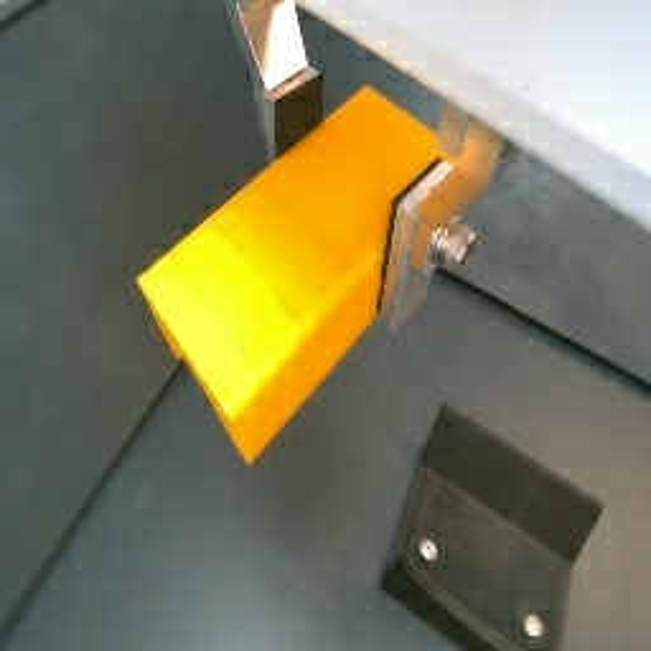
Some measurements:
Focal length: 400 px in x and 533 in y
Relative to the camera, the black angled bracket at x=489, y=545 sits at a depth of 28.9 centimeters.
